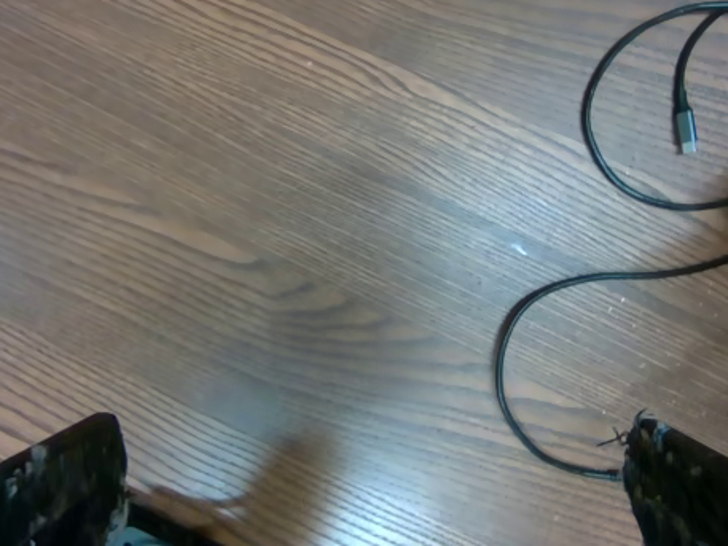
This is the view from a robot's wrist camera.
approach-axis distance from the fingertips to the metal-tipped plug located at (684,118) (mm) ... 283
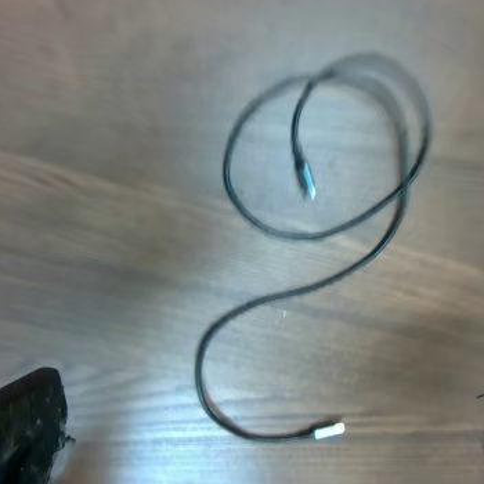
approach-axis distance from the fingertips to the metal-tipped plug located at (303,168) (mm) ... 308
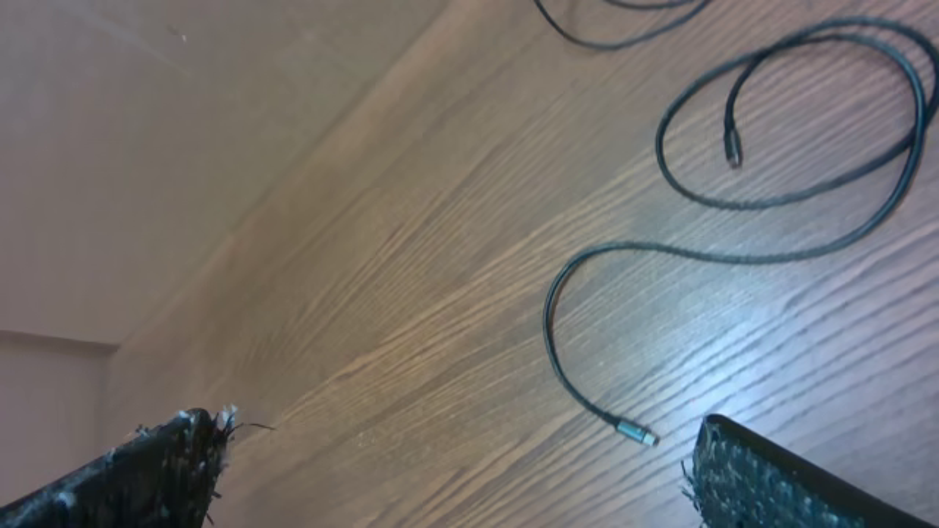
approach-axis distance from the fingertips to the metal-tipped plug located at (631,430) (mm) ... 205
